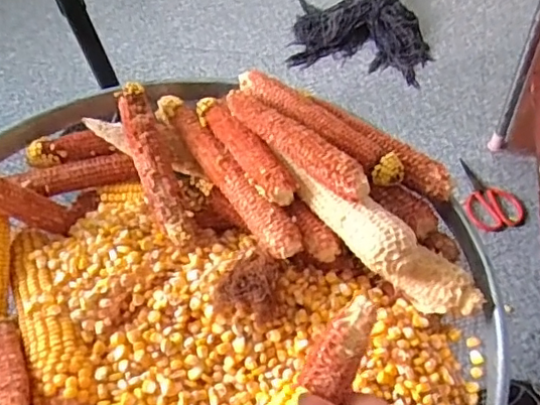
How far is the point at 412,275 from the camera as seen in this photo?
43.9cm

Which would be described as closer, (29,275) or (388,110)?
(29,275)

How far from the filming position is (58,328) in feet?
1.520

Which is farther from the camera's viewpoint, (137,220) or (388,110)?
(388,110)

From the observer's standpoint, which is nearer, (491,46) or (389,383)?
(389,383)

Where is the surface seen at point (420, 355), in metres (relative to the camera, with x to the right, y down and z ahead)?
(0.115, 0.117, 0.427)

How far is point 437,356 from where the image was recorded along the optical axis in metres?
0.430

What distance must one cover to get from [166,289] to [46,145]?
0.197 meters

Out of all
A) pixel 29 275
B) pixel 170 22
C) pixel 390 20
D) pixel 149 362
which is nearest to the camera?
pixel 149 362

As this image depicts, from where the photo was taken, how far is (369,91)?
1233mm

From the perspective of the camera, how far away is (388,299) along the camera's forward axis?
471mm

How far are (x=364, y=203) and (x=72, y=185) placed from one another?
290mm

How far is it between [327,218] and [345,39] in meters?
0.956

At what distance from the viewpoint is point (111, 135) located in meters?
0.554

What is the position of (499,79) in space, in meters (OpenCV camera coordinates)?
(0.492, -0.265, 1.193)

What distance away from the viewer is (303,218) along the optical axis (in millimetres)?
480

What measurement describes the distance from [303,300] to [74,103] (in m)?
0.307

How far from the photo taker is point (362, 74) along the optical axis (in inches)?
49.99

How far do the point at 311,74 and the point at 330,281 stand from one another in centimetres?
87.9

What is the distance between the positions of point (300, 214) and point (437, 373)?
0.167 metres

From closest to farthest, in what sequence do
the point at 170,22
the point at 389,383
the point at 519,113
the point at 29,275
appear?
the point at 389,383, the point at 29,275, the point at 519,113, the point at 170,22

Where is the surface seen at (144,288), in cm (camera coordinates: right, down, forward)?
(-10.6, 7.3, 48.3)

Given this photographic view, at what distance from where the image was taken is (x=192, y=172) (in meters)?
0.556
